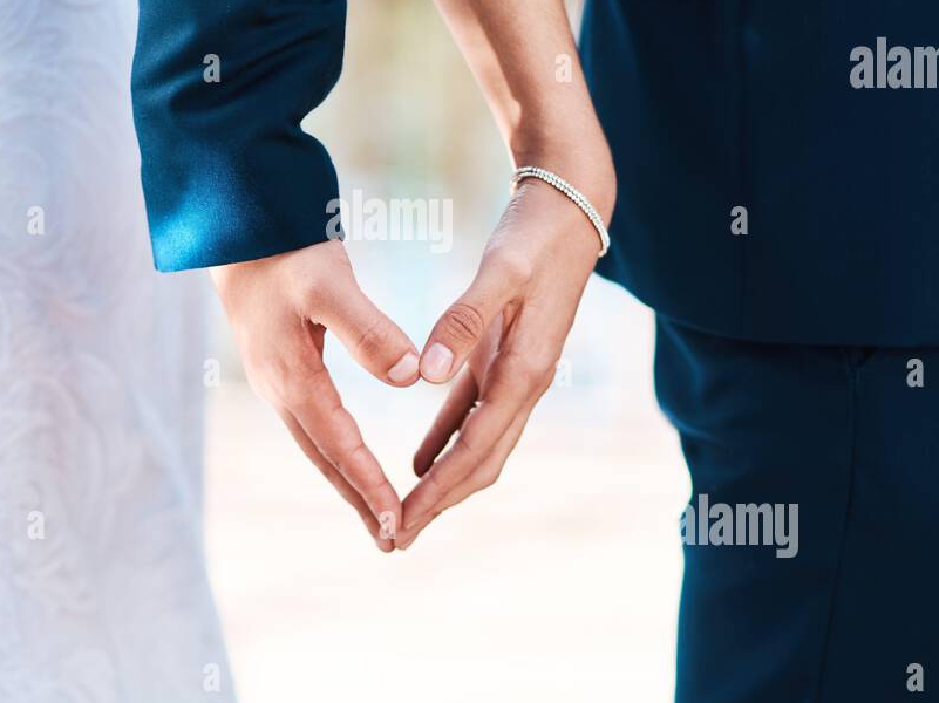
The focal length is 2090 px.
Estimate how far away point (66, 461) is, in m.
0.992
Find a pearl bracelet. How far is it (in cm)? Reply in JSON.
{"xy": [570, 197], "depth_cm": 90.9}
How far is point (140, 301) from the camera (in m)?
1.012
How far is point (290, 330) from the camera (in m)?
0.870
